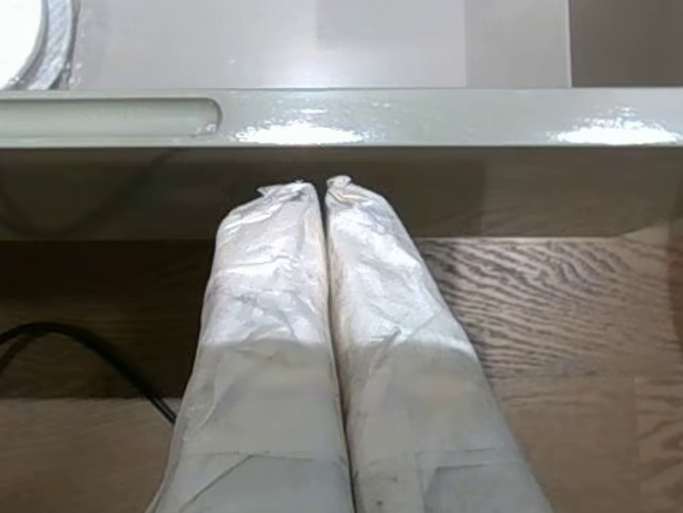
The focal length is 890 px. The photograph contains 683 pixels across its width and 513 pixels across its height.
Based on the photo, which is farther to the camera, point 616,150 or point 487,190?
point 487,190

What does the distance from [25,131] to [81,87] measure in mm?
206

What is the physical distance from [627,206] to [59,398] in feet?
1.909

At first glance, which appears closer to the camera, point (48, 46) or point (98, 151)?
point (98, 151)

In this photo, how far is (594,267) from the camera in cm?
86.7

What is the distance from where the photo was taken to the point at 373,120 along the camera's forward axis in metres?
0.271

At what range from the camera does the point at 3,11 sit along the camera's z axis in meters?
0.421

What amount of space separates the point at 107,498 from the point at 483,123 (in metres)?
0.641

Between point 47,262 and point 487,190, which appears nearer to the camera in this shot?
point 487,190

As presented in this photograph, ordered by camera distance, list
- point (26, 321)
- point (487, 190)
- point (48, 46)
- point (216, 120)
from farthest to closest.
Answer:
1. point (26, 321)
2. point (48, 46)
3. point (487, 190)
4. point (216, 120)

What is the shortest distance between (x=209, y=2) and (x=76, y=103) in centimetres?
22.3

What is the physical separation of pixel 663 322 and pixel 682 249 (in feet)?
0.237

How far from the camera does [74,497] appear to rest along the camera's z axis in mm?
796

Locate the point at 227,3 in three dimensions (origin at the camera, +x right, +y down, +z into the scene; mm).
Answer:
(-62, -135, 467)

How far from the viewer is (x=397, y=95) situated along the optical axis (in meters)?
0.273

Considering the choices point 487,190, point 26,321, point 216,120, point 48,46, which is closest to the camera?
point 216,120

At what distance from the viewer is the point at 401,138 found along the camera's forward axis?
0.272m

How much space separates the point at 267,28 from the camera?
0.467 metres

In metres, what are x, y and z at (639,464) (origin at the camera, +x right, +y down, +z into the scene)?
(0.272, 0.192, 0.848)

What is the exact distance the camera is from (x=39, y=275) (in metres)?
0.819

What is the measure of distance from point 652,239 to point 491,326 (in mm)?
176

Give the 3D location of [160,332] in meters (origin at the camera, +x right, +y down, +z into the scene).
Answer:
(-0.173, 0.071, 0.822)

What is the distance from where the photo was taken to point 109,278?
2.705ft
